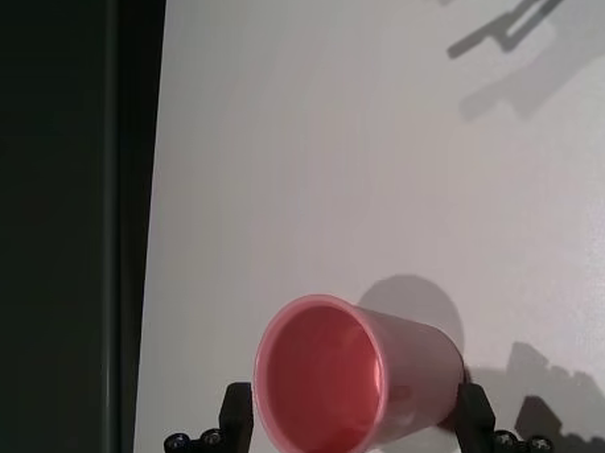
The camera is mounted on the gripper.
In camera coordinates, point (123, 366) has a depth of 68.6 cm.
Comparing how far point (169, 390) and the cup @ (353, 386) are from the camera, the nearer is the cup @ (353, 386).
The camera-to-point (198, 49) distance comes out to 45.5 cm.
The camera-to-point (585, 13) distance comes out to 23.2 cm.
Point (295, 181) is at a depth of 34.1 cm.
